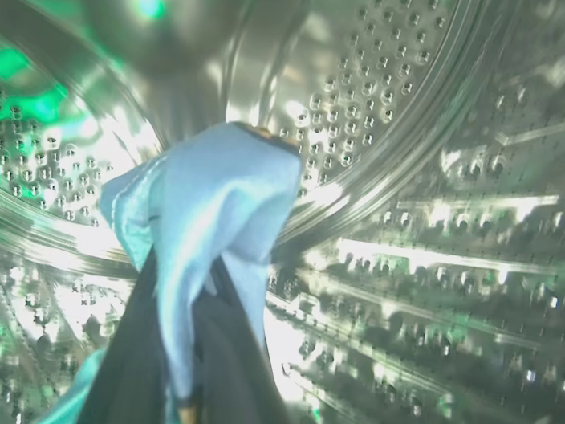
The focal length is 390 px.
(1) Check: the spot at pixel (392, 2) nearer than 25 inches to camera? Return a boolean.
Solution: true
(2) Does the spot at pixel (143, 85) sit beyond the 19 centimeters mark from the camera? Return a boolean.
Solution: true
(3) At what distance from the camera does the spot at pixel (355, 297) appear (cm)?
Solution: 29.3 centimeters
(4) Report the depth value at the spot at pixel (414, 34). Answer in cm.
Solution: 28.6 centimeters
